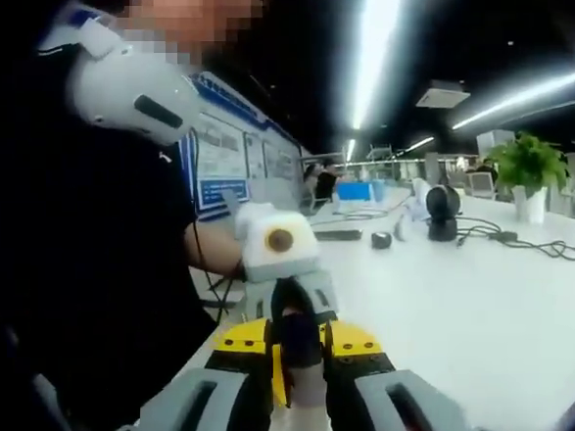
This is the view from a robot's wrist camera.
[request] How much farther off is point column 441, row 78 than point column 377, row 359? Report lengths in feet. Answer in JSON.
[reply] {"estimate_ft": 6.6}
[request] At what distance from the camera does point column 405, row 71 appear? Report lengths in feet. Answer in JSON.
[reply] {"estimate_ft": 7.2}
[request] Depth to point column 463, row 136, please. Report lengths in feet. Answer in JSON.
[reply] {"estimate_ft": 11.0}
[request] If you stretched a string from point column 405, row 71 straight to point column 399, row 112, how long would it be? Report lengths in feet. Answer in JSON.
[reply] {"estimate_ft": 5.5}
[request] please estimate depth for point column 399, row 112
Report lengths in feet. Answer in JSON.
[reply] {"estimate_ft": 12.1}
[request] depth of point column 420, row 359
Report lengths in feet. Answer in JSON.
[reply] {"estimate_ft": 0.4}
